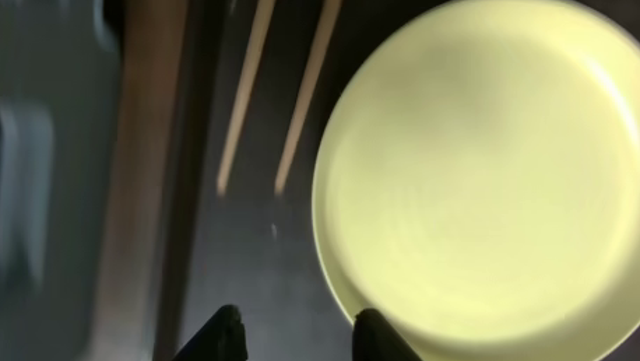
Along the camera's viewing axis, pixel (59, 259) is 17 cm out.
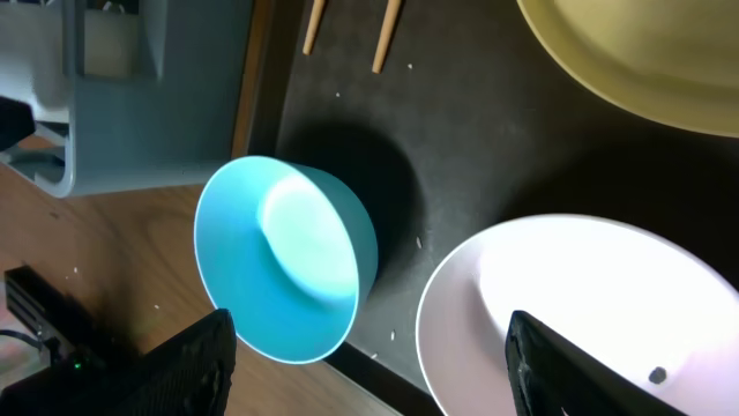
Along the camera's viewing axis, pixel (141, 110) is 21 cm out.
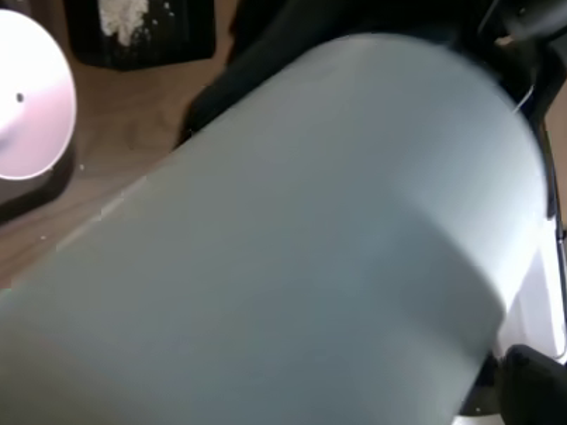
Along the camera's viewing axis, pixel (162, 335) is 5 cm out.
